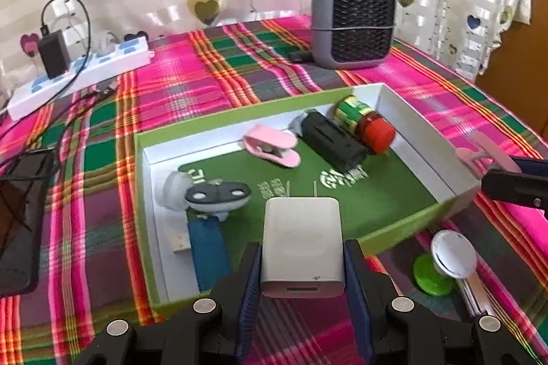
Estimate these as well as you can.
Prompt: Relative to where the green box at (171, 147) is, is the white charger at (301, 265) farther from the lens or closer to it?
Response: closer

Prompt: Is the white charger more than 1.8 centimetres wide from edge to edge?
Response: Yep.

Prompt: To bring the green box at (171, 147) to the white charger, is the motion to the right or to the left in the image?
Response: right

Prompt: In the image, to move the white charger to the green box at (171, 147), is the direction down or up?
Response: up

